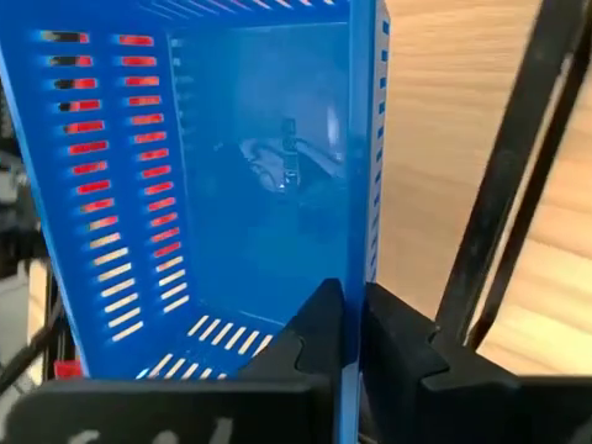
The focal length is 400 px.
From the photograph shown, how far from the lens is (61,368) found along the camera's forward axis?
2.132 ft

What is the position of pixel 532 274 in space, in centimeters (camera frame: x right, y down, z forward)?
(18.1, 4.0, 29.5)

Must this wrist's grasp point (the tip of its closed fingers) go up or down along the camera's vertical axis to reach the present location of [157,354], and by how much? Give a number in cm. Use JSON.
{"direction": "down", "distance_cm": 4.0}

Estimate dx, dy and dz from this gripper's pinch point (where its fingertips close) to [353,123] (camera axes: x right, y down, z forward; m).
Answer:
(-0.004, -0.041, -0.023)

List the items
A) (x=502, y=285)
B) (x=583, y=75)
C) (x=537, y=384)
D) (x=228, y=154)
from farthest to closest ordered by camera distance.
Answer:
1. (x=502, y=285)
2. (x=583, y=75)
3. (x=228, y=154)
4. (x=537, y=384)

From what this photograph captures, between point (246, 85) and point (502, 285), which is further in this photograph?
point (502, 285)

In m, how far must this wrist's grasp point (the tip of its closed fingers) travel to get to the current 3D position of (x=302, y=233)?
0.07

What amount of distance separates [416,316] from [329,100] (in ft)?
0.33

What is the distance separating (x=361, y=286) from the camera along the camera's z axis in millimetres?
95

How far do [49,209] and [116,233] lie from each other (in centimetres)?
2.7

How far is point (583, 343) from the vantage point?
0.916ft

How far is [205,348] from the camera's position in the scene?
7.21 inches

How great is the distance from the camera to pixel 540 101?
0.14 meters

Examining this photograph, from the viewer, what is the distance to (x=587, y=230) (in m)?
0.27

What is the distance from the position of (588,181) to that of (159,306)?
0.29 meters

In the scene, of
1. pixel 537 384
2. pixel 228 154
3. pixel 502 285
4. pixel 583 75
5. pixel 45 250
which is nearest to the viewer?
pixel 537 384

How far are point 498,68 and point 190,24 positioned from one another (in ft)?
0.77

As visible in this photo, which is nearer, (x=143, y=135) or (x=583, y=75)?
(x=143, y=135)

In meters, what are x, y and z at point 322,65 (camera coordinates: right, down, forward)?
(0.010, -0.059, 0.151)

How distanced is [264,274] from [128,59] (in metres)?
0.10

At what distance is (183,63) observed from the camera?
173mm

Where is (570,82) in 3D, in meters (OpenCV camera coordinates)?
(0.193, -0.099, 0.269)

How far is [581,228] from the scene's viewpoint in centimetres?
27.5

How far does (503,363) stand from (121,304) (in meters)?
0.29

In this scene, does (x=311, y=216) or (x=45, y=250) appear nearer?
(x=311, y=216)

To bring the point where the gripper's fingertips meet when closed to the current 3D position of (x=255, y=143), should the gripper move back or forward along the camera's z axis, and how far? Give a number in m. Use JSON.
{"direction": "forward", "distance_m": 0.062}

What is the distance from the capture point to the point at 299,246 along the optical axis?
0.573 ft
